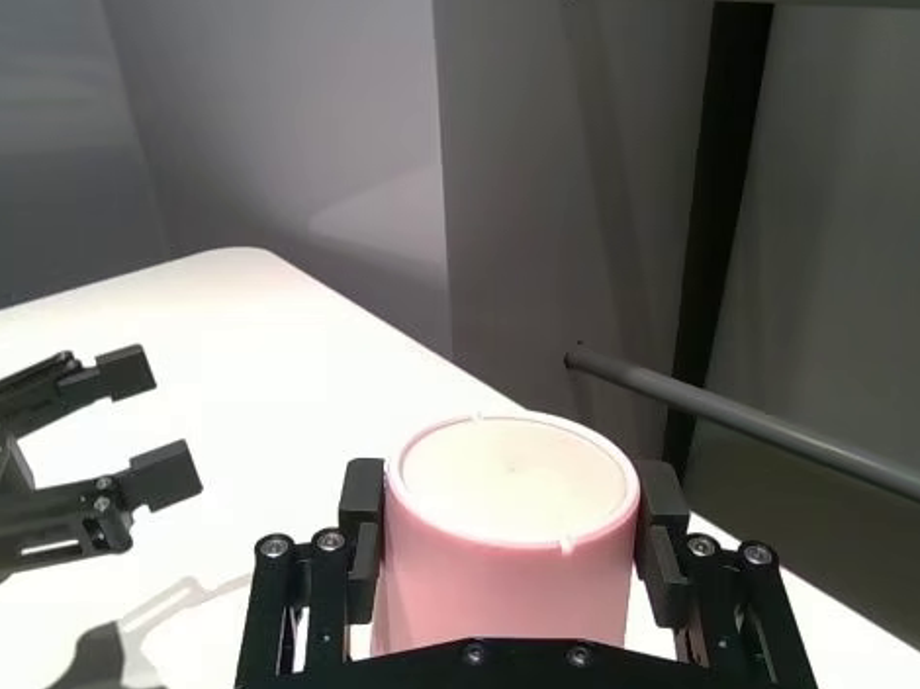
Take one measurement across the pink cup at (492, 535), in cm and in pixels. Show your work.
Physical size ~ 5.2 cm
Opposite edges: (386, 526), (630, 548)
Size in the image = sqrt((630 - 386)**2 + (548 - 526)**2) = 245 px
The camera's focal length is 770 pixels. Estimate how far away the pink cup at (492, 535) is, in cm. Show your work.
Distance from the camera = focal length * physical size / size in the image = 770 * 5.2 / 245 = 16.3 cm
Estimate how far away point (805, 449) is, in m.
0.627
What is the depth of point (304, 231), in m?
0.726
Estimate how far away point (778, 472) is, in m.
0.878
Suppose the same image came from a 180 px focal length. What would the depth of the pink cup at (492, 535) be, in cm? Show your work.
Distance from the camera = focal length * physical size / size in the image = 180 * 5.2 / 245 = 3.8 cm
